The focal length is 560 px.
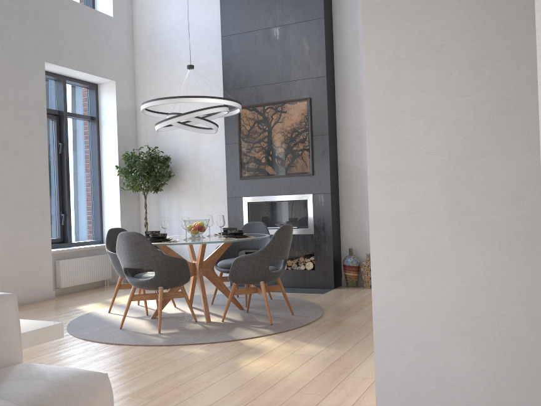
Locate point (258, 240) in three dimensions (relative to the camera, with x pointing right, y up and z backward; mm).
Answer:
(-140, -432, -6390)

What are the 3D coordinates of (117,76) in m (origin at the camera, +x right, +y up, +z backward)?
(-2.28, 1.88, -8.31)

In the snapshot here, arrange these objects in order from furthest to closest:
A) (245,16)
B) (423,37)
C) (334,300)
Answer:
(245,16)
(334,300)
(423,37)

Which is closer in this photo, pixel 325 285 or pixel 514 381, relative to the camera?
pixel 514 381

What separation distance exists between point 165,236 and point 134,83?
4303mm

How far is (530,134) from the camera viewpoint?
1914mm

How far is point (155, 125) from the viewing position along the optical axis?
5497 millimetres

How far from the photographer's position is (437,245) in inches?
80.9

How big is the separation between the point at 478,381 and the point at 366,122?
1.05 m

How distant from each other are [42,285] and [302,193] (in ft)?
11.3

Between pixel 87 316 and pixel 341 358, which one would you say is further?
pixel 87 316

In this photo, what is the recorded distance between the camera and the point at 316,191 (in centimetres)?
704

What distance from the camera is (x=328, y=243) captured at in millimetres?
6982

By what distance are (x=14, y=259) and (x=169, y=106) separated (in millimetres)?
3161

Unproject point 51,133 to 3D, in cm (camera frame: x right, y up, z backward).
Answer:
(-303, 95, -776)

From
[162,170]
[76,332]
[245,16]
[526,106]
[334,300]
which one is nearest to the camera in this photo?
[526,106]

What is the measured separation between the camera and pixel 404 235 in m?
2.11

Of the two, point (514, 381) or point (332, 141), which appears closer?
point (514, 381)

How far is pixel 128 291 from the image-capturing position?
747cm

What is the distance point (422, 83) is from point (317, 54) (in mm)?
5150

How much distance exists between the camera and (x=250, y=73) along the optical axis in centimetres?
744

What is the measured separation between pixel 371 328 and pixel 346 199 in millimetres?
2747

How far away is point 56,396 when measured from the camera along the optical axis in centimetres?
206
